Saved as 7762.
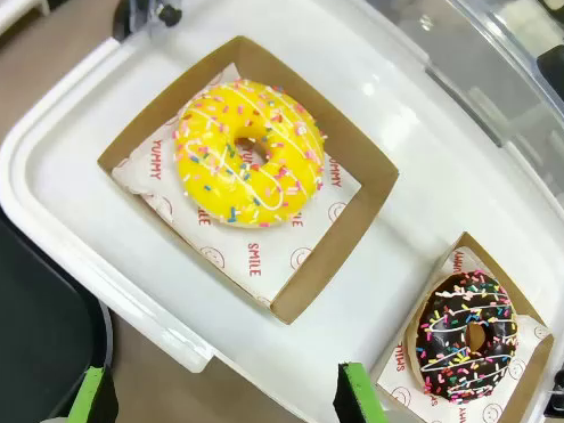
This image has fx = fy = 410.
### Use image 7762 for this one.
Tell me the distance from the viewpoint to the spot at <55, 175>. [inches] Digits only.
8.8

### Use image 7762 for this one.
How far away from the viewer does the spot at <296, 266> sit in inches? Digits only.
10.3

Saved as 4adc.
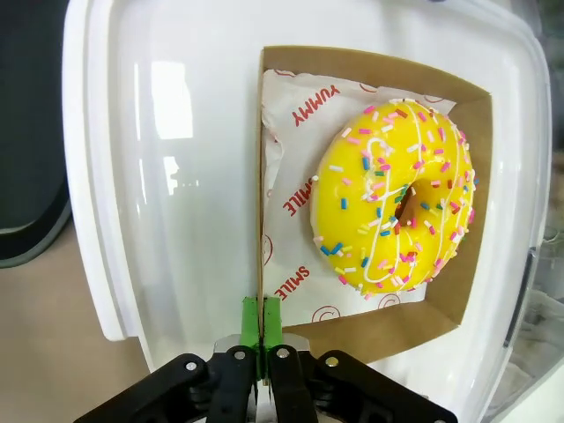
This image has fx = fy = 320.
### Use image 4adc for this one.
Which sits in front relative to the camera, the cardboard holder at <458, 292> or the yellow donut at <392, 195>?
yellow donut

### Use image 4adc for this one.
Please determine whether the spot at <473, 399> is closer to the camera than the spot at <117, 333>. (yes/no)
No.

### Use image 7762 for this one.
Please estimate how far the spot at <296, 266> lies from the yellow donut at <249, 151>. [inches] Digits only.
3.1

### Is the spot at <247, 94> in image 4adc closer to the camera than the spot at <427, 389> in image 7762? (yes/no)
Yes.

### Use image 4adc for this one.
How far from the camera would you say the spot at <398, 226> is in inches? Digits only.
5.0

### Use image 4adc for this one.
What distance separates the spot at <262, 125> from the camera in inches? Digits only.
4.8

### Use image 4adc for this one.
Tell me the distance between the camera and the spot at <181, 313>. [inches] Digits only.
5.8

